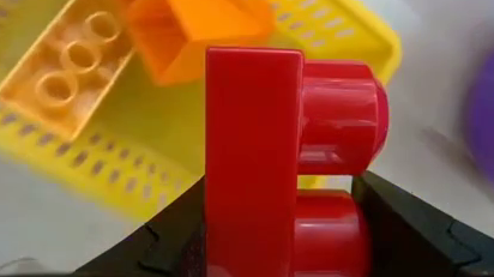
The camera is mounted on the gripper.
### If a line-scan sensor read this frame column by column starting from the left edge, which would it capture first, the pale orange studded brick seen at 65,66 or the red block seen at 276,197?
The pale orange studded brick

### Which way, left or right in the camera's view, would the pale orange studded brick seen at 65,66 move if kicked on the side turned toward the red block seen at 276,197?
Left

